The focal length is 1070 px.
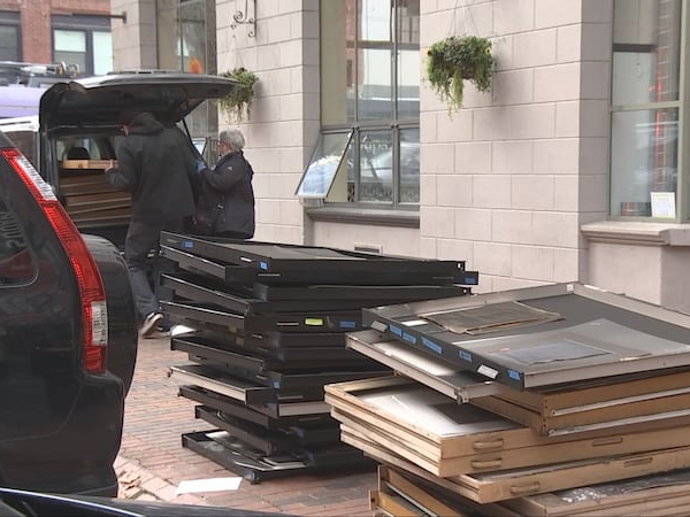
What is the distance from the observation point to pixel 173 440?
266 inches

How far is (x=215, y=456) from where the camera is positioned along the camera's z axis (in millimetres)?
6120

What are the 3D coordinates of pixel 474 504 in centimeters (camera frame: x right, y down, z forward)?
(52, 99, 426)

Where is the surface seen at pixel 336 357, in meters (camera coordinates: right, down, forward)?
(-0.05, 0.52, 5.63)

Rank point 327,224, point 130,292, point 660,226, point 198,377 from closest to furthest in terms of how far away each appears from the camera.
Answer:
point 130,292 < point 198,377 < point 660,226 < point 327,224

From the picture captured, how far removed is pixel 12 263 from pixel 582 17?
23.5ft

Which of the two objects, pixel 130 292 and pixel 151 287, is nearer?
pixel 130 292

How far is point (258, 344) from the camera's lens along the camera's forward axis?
579cm

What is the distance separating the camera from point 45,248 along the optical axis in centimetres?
432

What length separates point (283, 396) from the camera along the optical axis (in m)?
5.66

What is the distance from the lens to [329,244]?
1419 cm

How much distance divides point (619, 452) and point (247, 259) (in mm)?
2215

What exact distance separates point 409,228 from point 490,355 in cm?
881

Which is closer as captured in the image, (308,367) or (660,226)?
(308,367)

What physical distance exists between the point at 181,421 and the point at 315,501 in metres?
2.10

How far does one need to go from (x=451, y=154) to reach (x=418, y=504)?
25.3 ft

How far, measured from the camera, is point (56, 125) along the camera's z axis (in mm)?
10658

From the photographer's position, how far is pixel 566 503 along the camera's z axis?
3884 millimetres

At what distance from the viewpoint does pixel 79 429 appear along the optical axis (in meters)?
4.36

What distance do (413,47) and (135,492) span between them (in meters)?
8.71

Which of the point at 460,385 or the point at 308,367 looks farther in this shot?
the point at 308,367

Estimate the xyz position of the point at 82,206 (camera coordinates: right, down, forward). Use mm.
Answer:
(-2663, -530, 10836)

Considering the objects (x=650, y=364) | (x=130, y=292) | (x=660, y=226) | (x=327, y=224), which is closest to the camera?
(x=650, y=364)
